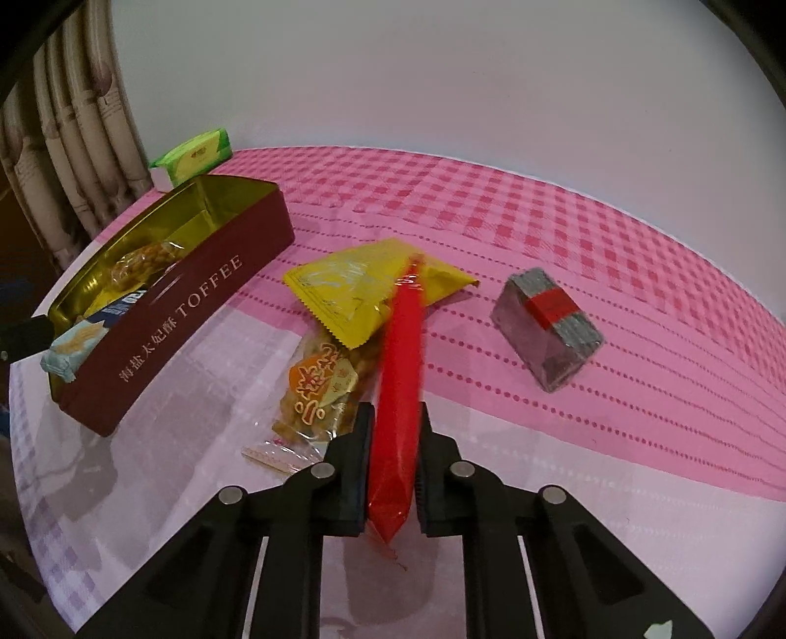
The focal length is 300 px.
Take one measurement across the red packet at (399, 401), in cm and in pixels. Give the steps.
Actual size ≈ 1.2 cm
Opposite edges: (378, 399), (419, 403)
Size in the image = sqrt((419 - 378)^2 + (403 - 399)^2) = 41 px
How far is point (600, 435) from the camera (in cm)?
12.8
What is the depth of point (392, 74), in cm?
27.1
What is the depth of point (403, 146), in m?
0.35
